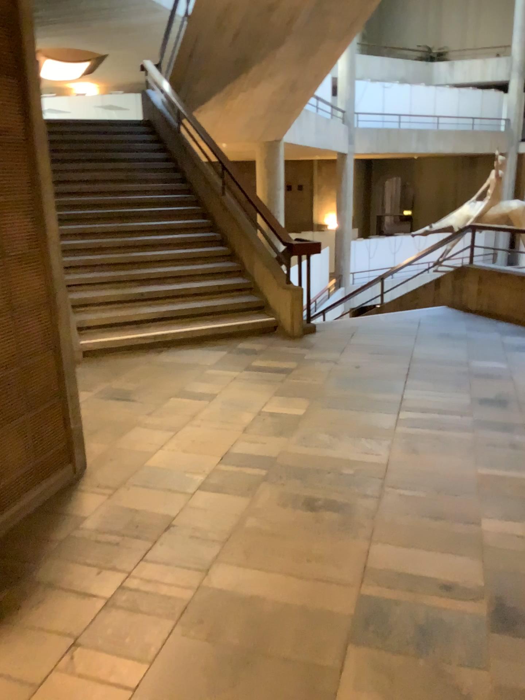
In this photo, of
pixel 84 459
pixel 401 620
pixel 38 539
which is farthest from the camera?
pixel 84 459

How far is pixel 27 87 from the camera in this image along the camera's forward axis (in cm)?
259

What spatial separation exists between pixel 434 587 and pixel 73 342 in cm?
211

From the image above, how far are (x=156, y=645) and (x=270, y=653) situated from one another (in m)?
0.39

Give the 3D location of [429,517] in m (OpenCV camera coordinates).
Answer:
(0.77, 0.80, 2.64)

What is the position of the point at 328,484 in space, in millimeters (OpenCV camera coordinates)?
(342, 726, 2967)

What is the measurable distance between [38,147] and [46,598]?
6.33ft

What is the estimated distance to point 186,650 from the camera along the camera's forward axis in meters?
1.94

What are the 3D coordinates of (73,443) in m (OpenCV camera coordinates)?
(-1.00, 0.54, 3.09)

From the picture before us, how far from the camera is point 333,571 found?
7.57 feet

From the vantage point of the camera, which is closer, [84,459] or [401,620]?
[401,620]

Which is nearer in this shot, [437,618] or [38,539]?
[437,618]

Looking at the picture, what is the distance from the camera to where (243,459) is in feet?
10.7

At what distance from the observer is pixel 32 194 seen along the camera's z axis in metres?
2.67

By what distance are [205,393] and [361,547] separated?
2061mm

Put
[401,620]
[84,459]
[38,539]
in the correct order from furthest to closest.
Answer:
[84,459]
[38,539]
[401,620]

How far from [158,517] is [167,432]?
97 centimetres

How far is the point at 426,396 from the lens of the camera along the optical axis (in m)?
4.04

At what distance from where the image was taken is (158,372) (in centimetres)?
478

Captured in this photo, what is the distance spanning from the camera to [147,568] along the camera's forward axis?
7.73 feet

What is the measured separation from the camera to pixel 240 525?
104 inches

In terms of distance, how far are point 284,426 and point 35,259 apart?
5.83 feet

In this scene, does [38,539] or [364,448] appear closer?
[38,539]
